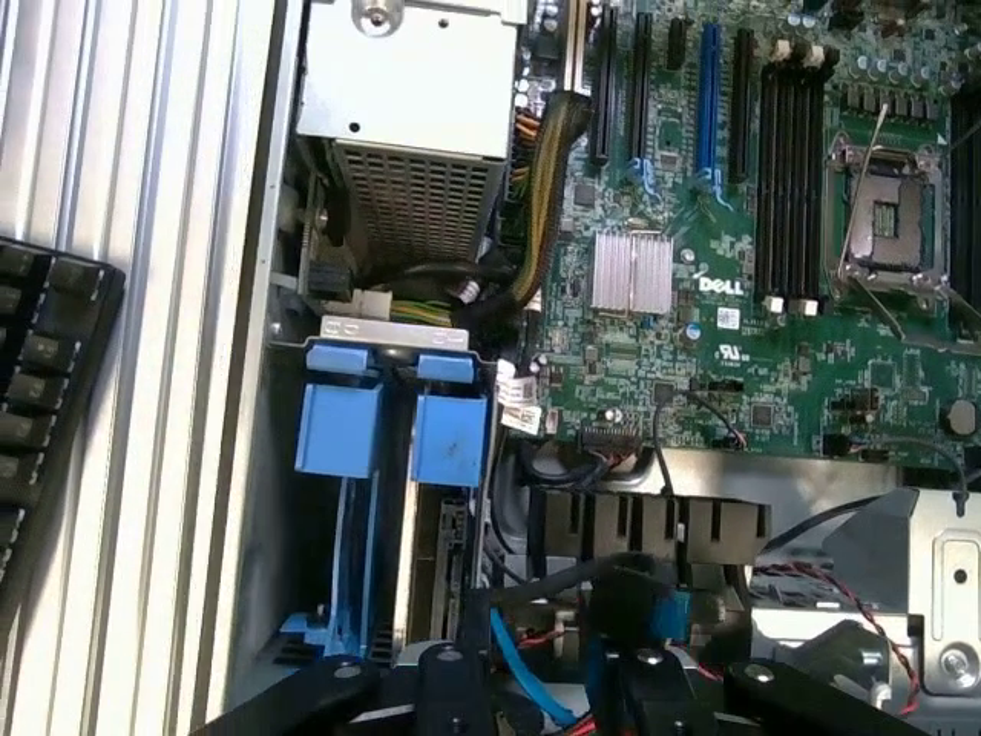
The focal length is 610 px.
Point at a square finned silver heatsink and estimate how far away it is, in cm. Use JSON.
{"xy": [630, 275], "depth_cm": 32.1}
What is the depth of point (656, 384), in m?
0.326
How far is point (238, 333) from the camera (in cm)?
16.4
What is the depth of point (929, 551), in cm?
25.2
